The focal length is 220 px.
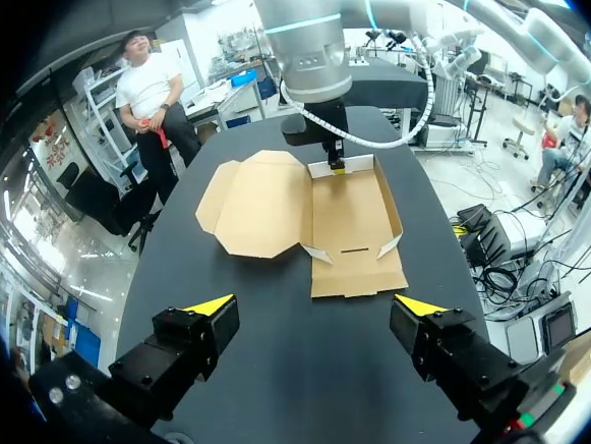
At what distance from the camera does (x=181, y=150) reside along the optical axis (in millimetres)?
1080

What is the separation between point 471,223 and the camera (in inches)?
38.76

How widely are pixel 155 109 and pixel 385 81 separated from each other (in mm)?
1426

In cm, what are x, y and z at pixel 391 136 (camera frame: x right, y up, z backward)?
(26.5, 24.3, -52.9)

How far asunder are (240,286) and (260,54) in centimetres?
456.0

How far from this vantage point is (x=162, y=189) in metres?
1.260

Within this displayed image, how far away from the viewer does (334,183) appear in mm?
445

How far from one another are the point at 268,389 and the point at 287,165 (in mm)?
391

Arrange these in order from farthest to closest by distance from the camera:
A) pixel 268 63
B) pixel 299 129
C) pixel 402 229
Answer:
pixel 268 63 → pixel 299 129 → pixel 402 229

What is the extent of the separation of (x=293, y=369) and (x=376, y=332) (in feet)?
0.405

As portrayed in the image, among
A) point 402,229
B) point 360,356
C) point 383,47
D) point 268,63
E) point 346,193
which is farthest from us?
point 268,63

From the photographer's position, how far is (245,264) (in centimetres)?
36.6

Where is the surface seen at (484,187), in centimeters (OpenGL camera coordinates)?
(149.8, 28.6, -120.0)

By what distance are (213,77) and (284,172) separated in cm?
451.9

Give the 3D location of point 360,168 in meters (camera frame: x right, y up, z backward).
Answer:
(0.142, 0.119, -0.447)

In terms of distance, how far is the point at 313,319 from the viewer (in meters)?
0.280

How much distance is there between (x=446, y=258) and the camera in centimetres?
28.2

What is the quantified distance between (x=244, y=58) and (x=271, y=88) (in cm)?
114.2

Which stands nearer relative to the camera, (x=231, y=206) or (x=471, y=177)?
(x=231, y=206)

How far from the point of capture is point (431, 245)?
303mm

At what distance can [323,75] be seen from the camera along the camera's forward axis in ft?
0.752

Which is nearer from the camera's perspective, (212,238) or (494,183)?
(212,238)

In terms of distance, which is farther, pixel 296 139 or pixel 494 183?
pixel 494 183
